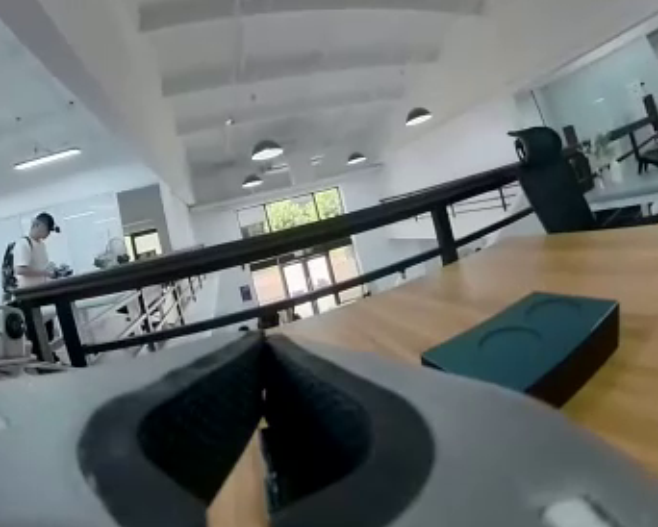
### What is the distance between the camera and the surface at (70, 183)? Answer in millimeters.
around 3901mm

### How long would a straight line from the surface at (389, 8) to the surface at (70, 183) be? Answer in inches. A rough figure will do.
around 248in

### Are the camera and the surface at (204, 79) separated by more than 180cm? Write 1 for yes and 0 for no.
1

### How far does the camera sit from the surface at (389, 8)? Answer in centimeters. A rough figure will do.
around 323cm

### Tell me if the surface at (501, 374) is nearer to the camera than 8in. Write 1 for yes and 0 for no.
0

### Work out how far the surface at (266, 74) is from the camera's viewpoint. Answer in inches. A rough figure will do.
around 154in

